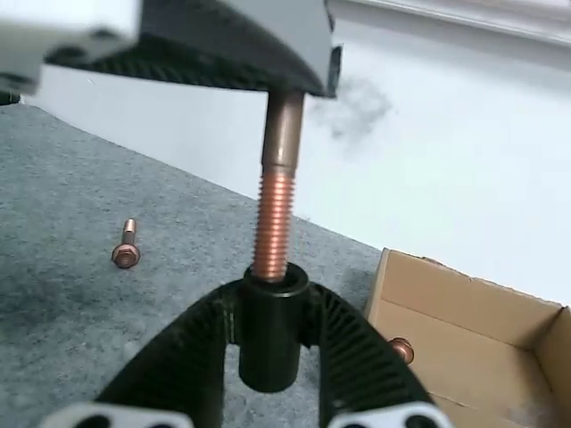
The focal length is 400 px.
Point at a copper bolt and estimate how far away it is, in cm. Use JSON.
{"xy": [282, 134], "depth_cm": 10.2}
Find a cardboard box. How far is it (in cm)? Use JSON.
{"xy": [491, 343], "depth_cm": 34.0}
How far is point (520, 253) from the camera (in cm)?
40.4
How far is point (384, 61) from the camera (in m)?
0.41
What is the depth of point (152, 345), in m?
0.09
